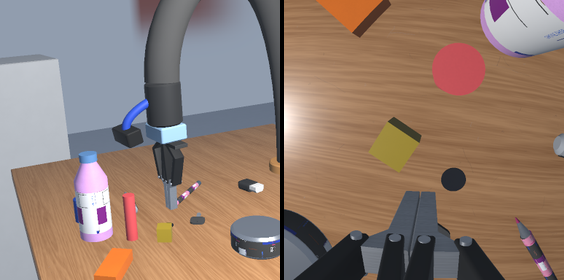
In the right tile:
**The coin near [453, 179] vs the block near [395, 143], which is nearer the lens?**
The block

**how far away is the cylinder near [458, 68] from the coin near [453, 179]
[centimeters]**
10.6 cm

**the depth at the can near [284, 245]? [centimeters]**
16.0 cm

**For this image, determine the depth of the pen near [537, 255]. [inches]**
7.1 in

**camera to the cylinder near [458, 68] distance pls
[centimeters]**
8.5 cm

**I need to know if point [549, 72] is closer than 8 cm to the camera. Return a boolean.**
False

